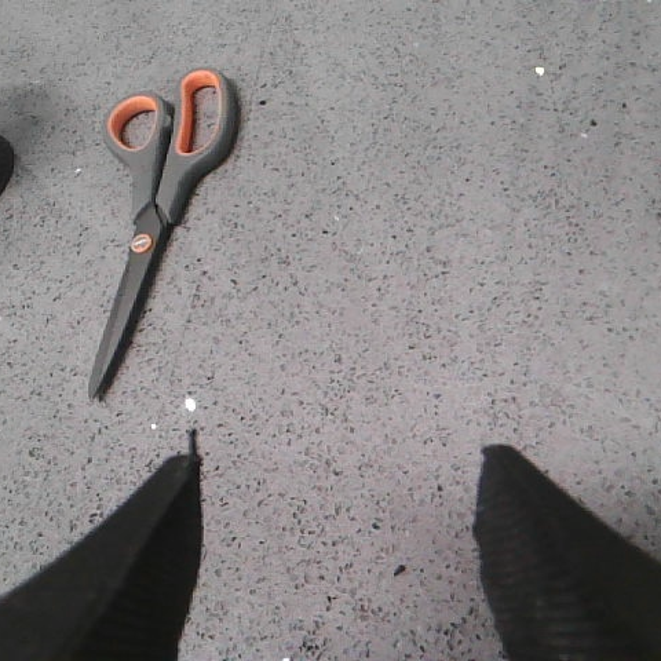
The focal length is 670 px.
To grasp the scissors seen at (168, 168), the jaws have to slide left.
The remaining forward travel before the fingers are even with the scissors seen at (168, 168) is 26 cm.
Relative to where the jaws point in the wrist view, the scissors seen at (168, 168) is 2 cm up.
